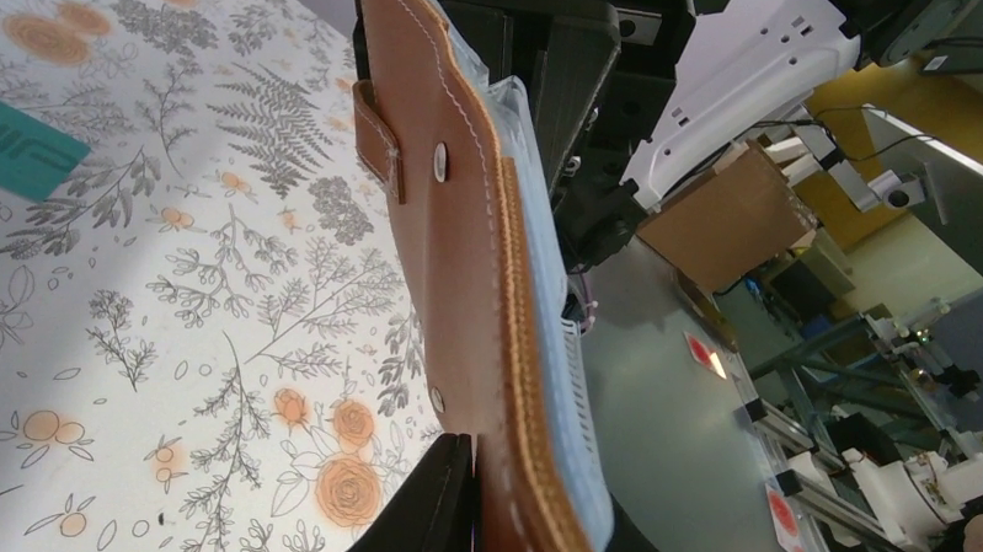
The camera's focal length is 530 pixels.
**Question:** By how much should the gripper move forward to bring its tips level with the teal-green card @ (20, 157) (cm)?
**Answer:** 19 cm.

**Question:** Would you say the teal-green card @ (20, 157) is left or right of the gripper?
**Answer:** Left.

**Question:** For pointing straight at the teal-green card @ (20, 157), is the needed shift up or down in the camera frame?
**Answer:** Up.

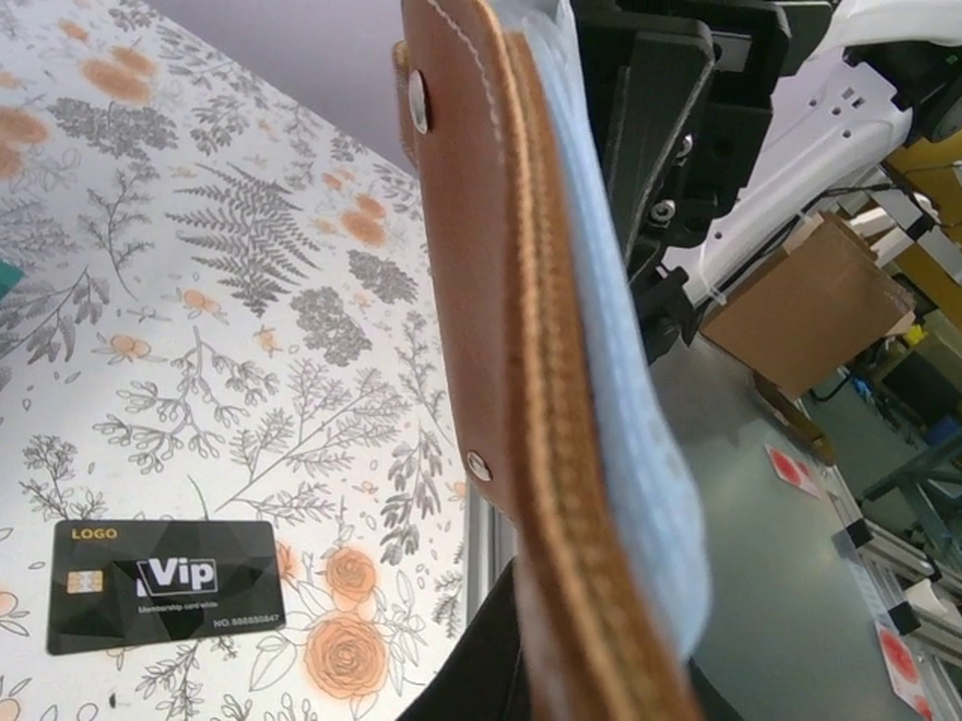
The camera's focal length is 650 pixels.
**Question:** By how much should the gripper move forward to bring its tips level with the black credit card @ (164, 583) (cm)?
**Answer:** 13 cm.

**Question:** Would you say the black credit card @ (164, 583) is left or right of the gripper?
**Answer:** Left.

